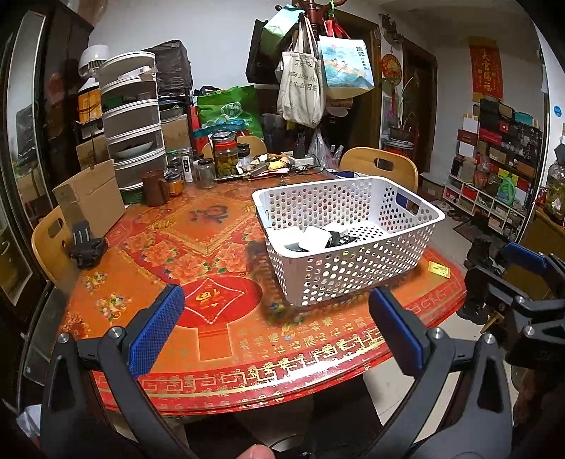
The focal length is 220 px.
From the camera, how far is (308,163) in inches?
45.13

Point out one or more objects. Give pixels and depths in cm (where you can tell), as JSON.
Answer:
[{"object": "small yellow card", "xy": [439, 270], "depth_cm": 40.4}, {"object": "black clamp", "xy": [86, 247]}, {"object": "white perforated basket", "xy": [353, 275]}, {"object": "cardboard box", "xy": [90, 197]}, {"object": "red patterned table", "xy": [219, 339], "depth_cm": 30.0}]

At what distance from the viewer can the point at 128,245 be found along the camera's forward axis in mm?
537

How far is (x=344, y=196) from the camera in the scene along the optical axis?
0.520 meters

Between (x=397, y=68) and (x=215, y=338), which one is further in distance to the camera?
(x=397, y=68)

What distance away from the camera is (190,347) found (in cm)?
28.3

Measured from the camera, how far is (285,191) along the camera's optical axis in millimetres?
474

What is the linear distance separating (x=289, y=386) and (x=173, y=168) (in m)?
0.960

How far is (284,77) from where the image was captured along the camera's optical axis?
982 millimetres

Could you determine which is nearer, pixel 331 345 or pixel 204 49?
pixel 331 345

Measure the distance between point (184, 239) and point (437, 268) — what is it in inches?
26.43

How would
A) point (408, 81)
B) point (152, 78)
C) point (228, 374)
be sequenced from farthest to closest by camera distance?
point (408, 81), point (152, 78), point (228, 374)

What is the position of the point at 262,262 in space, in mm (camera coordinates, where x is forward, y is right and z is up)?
(479, -38, -86)

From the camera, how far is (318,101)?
0.988 m

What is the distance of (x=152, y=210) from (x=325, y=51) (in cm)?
114.2

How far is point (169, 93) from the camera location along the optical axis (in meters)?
1.062

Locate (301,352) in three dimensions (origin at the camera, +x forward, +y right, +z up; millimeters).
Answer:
(282, 33, -192)

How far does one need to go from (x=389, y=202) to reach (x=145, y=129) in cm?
91.5
